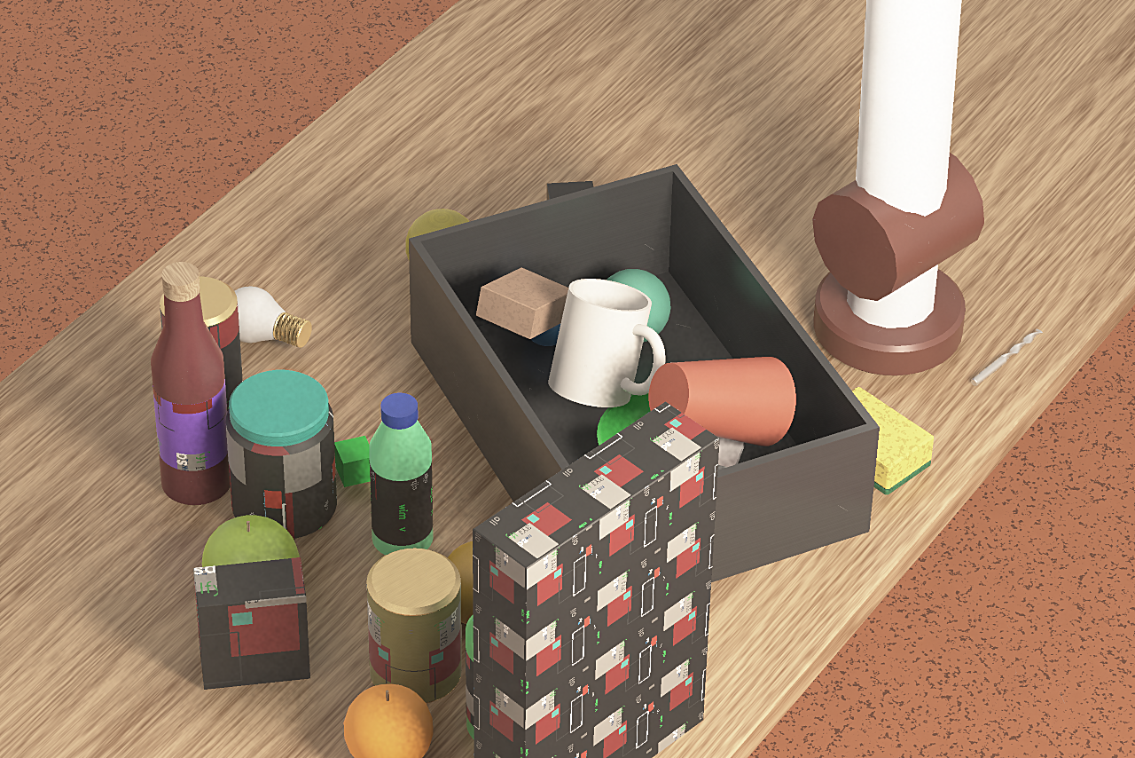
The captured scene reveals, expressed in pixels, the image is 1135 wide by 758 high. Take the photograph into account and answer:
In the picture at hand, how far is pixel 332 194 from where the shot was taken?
10.734 ft

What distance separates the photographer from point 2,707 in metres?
2.781

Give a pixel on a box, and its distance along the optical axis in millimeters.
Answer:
[252, 623], 2756 millimeters

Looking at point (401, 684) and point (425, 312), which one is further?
point (425, 312)

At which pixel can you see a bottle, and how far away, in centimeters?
(189,395), 287.3 centimeters

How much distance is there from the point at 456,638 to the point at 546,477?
17.4 cm

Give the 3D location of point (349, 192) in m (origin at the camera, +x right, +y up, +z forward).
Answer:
(-0.204, 0.175, 3.275)

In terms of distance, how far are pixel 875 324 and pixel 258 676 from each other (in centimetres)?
66.2

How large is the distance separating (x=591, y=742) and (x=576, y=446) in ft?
1.347

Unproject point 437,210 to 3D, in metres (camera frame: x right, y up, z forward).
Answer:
(-0.118, 0.152, 3.154)

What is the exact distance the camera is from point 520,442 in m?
2.901

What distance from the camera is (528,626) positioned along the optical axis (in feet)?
8.241

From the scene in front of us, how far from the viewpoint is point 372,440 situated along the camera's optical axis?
285.6 cm

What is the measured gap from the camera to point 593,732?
266.0cm

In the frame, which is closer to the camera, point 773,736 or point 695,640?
point 695,640

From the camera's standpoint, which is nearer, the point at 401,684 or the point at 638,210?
the point at 401,684

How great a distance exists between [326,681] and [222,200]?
62.7 centimetres

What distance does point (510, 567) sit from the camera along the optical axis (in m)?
2.488

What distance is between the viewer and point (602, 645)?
8.543 feet
